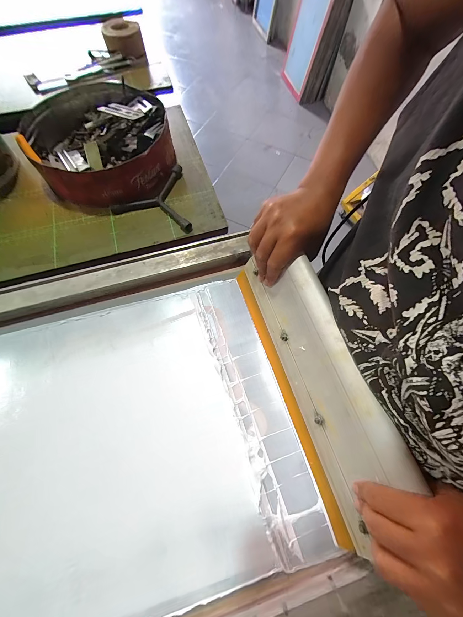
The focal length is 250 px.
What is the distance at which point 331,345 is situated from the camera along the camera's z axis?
25.5 cm

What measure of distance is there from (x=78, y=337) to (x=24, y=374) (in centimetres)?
8.4

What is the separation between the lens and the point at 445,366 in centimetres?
18.5

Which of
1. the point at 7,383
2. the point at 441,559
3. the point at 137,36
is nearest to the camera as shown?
the point at 441,559

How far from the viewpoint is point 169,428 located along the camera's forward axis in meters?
0.32

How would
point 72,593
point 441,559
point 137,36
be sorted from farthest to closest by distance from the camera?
point 137,36 → point 72,593 → point 441,559

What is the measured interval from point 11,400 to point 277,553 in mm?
378

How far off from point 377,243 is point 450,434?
0.16 meters

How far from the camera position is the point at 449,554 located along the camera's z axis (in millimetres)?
162

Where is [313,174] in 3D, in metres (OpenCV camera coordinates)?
(0.102, -0.166, 0.314)

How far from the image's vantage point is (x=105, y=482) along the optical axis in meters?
0.30

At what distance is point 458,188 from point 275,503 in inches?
13.39

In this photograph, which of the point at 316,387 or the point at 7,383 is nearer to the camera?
the point at 316,387

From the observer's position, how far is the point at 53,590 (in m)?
0.26

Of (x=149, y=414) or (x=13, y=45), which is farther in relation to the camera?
(x=13, y=45)

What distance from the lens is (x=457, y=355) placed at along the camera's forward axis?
18.1 centimetres

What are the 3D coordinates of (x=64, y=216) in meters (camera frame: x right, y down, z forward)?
(-0.307, -0.169, 0.466)

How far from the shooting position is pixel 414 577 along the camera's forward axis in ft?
0.57

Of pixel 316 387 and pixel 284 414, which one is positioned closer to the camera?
pixel 316 387

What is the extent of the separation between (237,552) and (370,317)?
0.28 meters

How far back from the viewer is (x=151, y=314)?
386 mm

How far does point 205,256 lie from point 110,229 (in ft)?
0.63

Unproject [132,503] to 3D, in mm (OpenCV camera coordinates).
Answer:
(-114, 224, 291)
